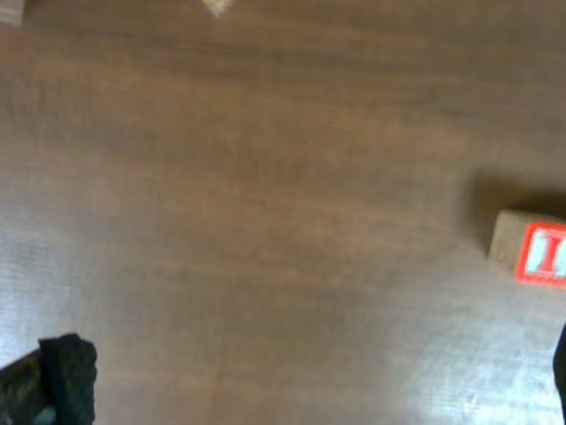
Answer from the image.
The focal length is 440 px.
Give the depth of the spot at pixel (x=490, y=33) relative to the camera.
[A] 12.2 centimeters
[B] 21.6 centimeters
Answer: [B] 21.6 centimeters
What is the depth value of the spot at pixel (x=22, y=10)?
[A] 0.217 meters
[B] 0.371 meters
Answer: [A] 0.217 meters
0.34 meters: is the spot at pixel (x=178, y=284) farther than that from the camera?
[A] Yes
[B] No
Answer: [B] No
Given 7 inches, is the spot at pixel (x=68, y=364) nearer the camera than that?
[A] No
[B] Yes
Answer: [B] Yes
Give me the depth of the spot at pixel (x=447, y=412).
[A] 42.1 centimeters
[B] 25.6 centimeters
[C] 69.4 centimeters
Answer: [B] 25.6 centimeters
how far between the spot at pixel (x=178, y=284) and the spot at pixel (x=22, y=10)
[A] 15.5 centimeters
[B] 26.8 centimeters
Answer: [A] 15.5 centimeters
